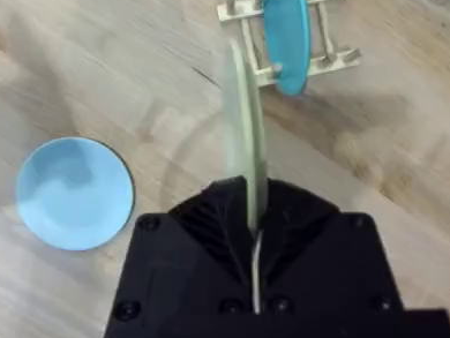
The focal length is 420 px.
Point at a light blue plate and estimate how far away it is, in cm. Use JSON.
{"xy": [75, 195], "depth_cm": 42.4}
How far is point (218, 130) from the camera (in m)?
0.43
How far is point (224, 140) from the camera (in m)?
0.43
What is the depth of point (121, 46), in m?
0.42
